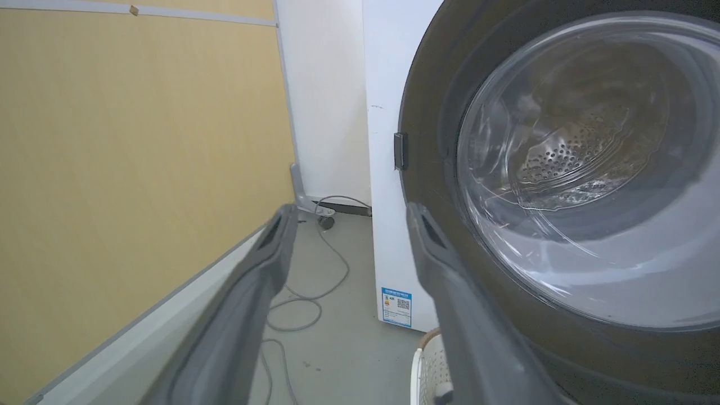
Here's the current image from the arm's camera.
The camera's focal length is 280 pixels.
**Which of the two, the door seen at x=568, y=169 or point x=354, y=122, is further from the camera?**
Point x=354, y=122.

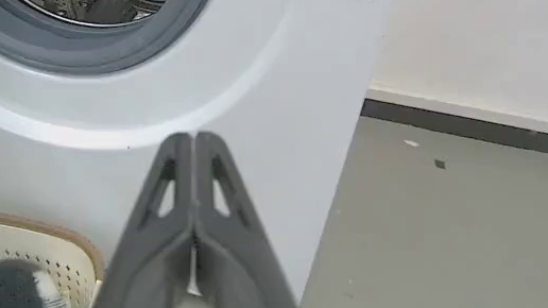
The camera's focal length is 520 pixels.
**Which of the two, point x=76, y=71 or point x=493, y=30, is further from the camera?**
Point x=493, y=30.

